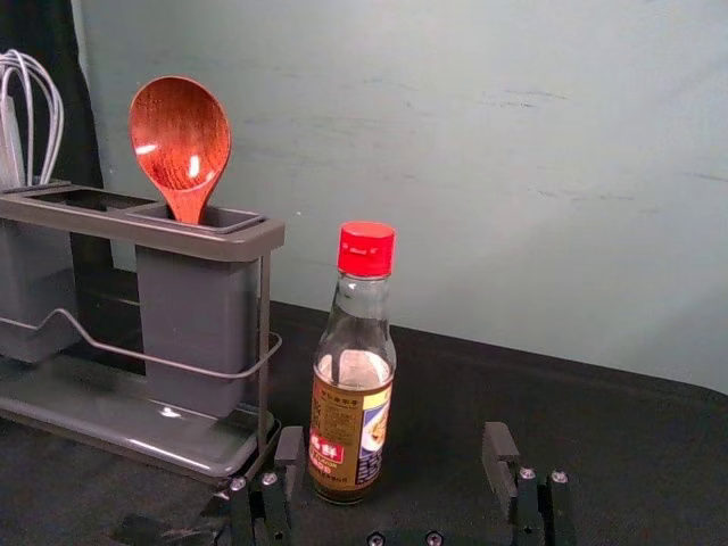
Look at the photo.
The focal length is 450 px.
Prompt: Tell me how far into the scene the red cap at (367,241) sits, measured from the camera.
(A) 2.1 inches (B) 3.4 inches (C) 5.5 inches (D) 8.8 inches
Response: D

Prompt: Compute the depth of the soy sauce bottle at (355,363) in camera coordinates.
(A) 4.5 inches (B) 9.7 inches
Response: B

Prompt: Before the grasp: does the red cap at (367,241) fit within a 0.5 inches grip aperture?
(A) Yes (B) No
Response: B

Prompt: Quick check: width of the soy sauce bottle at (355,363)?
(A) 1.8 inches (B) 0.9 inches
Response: A

